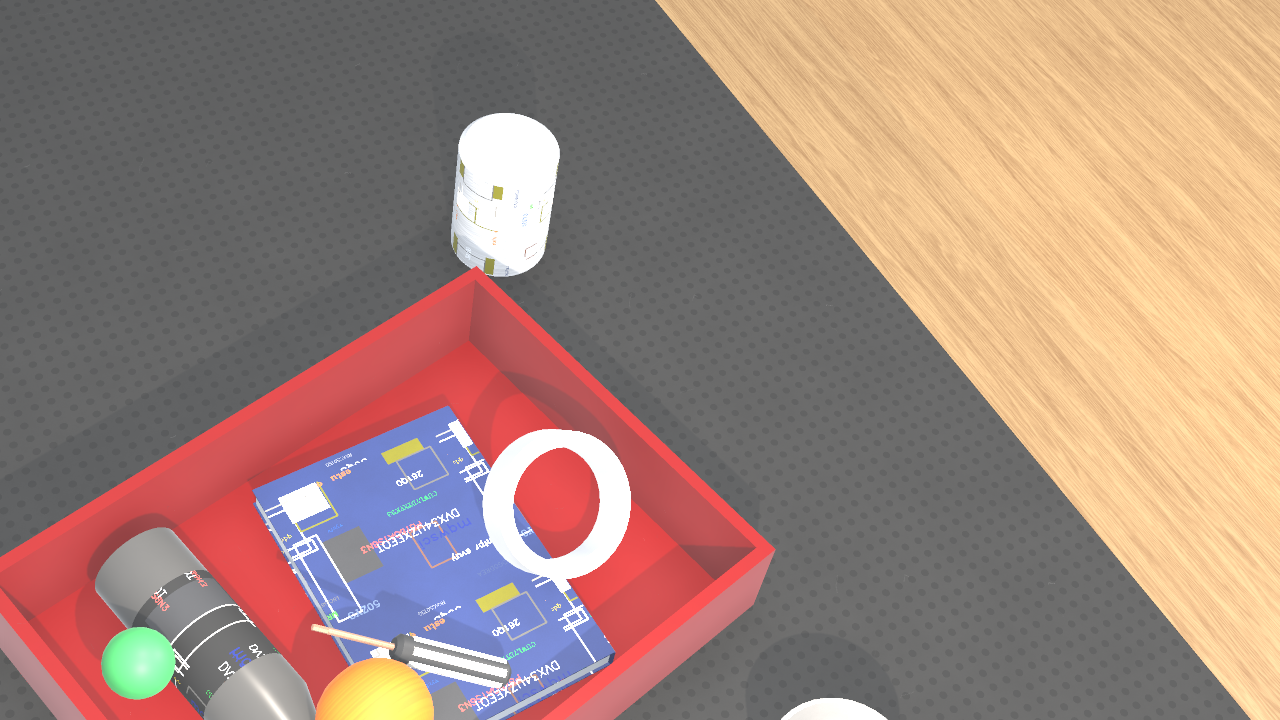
Is the separation between the can at (503, 193) and the camera under 200 centimetres?
Answer: Yes
Is it the case that point (417, 503) lies farther from the camera than the ball at (138, 663)?
Answer: Yes
What is the distance between the camera and point (1213, 314)?
Answer: 245.4 centimetres
Estimate depth: the screwdriver at (437, 657).
Answer: 106.7 centimetres
Looking at this photo, is point (23, 176) or point (379, 636) farther from where the picture was taken?
Answer: Point (23, 176)
